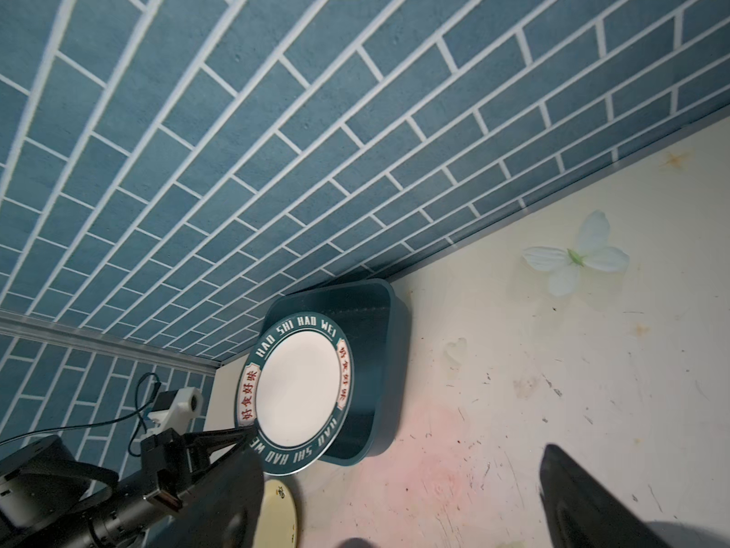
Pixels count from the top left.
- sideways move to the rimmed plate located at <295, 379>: 5.1 in left.
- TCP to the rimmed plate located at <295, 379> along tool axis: 9.5 in.
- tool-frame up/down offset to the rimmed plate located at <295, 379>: 7.7 in down.
